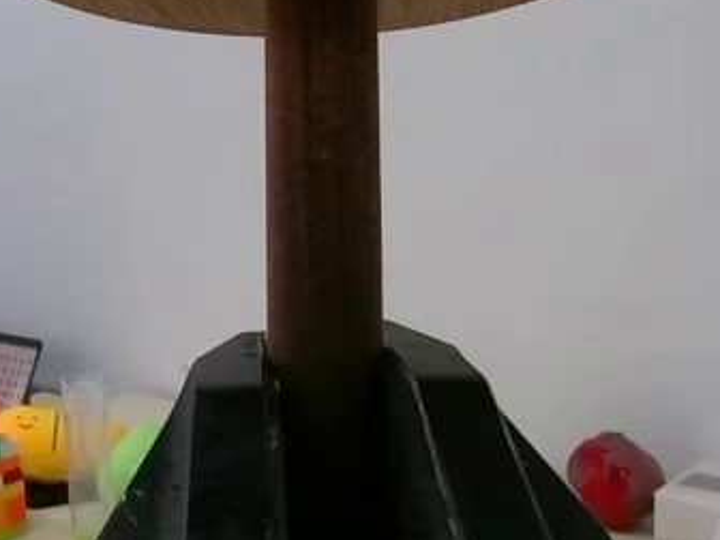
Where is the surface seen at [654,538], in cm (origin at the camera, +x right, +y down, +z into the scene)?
(17.9, 16.6, 55.0)

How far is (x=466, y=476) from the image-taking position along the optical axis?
0.218ft

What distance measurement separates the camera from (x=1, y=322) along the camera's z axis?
95.1cm

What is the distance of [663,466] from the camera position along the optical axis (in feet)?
1.996

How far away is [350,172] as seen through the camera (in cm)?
8.4

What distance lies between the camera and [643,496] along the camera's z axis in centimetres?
56.5

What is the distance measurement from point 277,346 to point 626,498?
0.526m

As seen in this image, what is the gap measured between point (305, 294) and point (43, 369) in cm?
91.4

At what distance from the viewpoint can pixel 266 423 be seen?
6.9 cm

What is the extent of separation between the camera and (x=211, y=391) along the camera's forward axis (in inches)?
2.82

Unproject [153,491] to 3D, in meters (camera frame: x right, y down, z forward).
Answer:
(-0.016, 0.018, 0.065)

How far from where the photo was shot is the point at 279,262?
8.4 centimetres

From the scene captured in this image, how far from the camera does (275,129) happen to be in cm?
8.6

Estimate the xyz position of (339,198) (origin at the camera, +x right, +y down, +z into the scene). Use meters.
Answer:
(-0.002, -0.007, 0.083)
